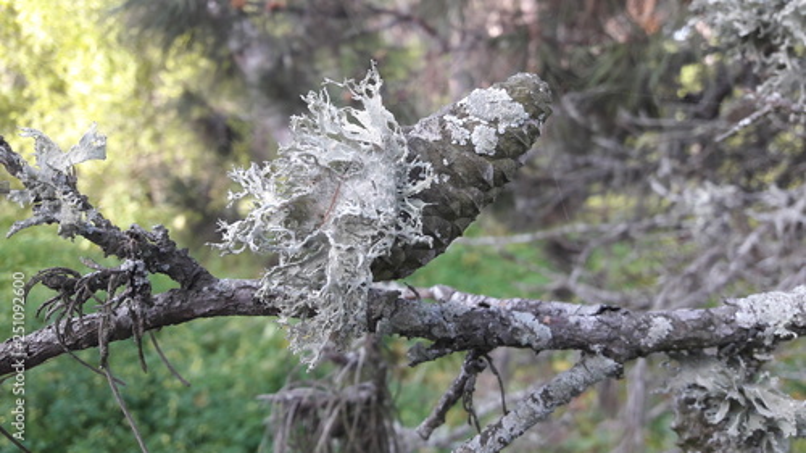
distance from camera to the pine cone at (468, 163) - 27cm
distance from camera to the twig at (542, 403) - 30cm
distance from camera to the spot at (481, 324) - 29cm
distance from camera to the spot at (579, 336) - 30cm
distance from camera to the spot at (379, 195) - 26cm
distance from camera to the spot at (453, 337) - 29cm
